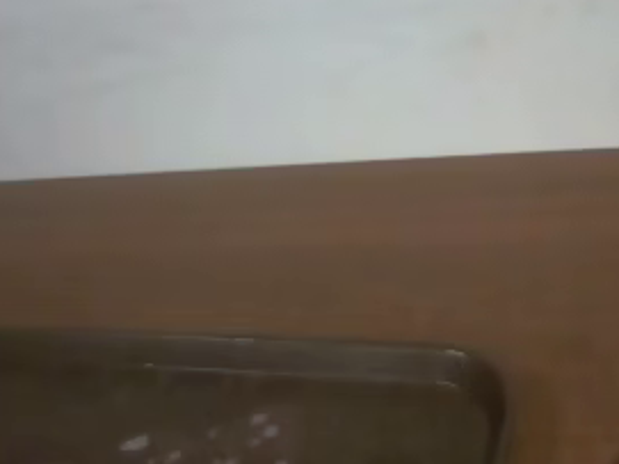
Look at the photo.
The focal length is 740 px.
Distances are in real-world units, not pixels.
[INFO] straight-line distance point [202, 376] to point [161, 92]: 0.339 m
[INFO] front-most of point [161, 92], point [197, 270]: Point [197, 270]
[INFO] camera-to-point [489, 314] distance: 0.422 m
[INFO] distance from camera to point [567, 460]: 0.310 m
[INFO] less depth (point [202, 376] vs point [320, 92]): Point [202, 376]
